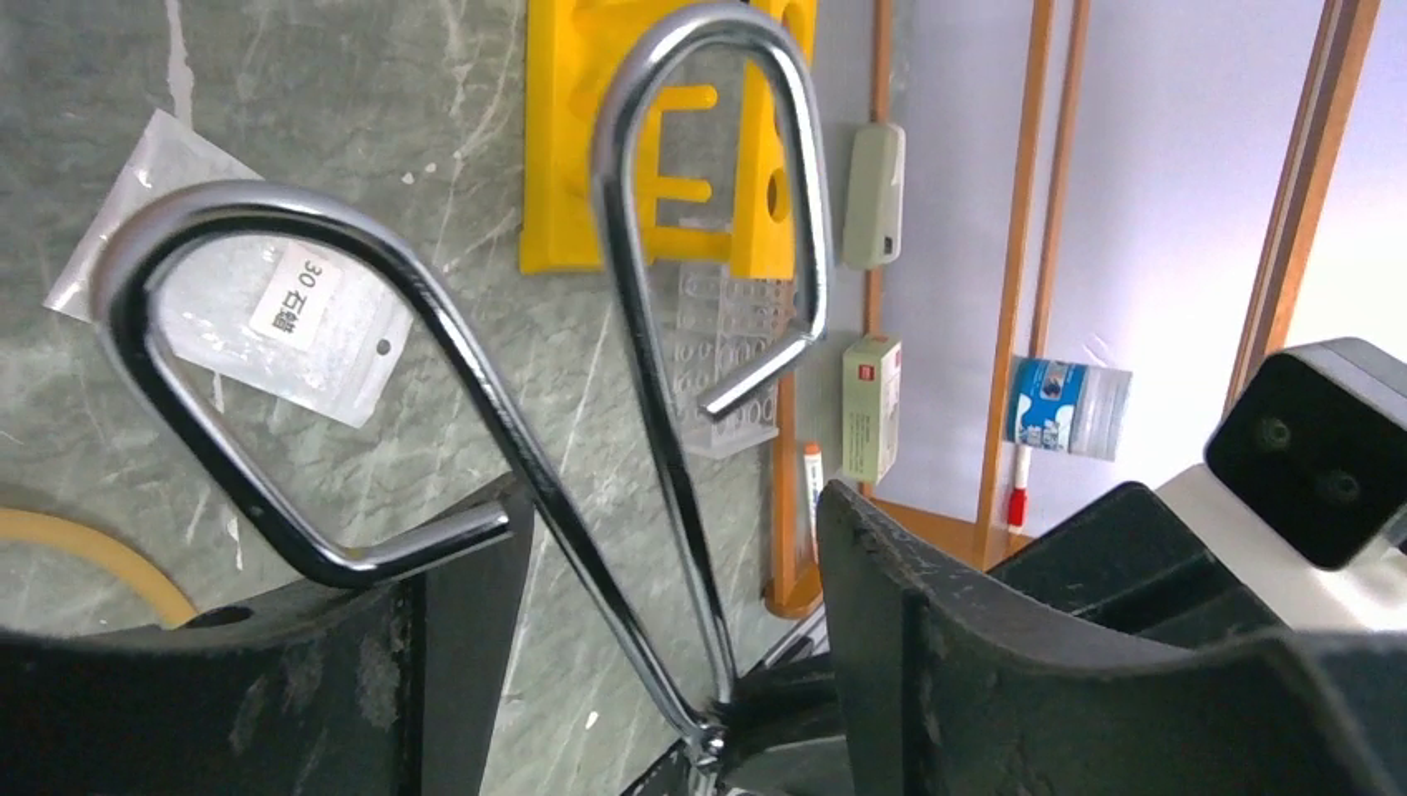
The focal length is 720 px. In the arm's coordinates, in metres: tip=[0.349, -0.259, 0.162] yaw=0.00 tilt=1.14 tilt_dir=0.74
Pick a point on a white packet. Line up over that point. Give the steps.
White packet: at (314, 355)
Where the gripper would land: (282, 394)
Error right in the image ≈ 0.012 m
Error up in the image ≈ 0.011 m
Image right, in the arm's axes = (cos(yaw), sin(yaw)) = (cos(0.00), sin(0.00)) = (1.000, 0.000)
Image up, in the arm's axes = (-sin(yaw), cos(yaw)) = (0.000, 1.000)
Move = error right × image right + error up × image up = 0.012 × (1.000, 0.000) + 0.011 × (0.000, 1.000) = (0.012, 0.011) m
Goal = tip + move = (0.349, -0.259) + (0.012, 0.011) = (0.361, -0.248) m
Distance to move = √(0.012² + 0.011²) = 0.016 m
Lined up already (within 0.02 m)? 0.016 < 0.02, so yes
